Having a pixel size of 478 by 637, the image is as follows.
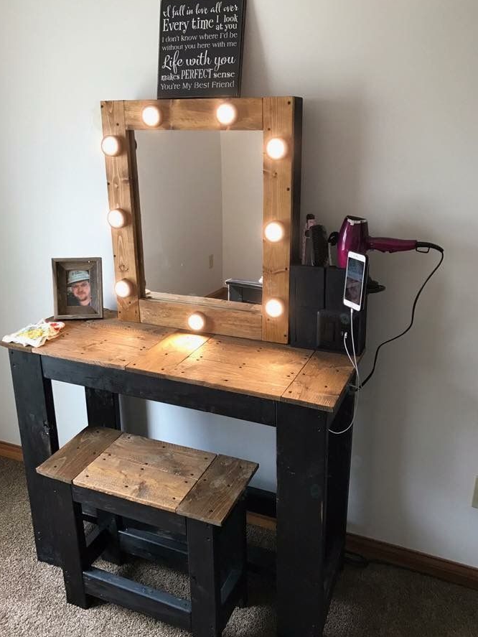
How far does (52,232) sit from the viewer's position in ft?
6.82

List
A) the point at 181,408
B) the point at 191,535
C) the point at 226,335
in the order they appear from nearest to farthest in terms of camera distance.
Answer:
the point at 191,535 < the point at 226,335 < the point at 181,408

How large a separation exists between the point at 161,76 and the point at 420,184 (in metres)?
0.79

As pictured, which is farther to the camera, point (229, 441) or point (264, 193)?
point (229, 441)

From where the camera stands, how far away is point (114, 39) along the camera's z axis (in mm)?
1765

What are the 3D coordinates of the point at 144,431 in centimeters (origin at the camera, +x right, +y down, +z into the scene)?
(-35, 42, 219)

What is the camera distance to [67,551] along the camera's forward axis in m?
1.68

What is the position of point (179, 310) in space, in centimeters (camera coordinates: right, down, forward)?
(-18, -2, 180)

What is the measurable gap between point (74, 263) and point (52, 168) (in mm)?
359

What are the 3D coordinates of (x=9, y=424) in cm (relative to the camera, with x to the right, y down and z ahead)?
(-98, 45, 248)

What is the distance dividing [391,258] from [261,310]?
39 centimetres

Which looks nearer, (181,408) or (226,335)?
(226,335)

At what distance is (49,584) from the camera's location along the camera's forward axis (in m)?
1.84

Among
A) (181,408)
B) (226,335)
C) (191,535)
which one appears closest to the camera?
(191,535)

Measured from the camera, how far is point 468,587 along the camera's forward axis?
1832 millimetres

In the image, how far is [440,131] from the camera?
4.88ft

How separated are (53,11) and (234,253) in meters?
0.97

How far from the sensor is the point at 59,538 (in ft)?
5.49

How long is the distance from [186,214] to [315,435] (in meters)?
0.77

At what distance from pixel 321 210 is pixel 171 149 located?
1.55ft

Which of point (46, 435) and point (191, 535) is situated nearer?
point (191, 535)

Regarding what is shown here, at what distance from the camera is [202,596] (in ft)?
4.99

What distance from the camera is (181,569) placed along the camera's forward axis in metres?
1.85
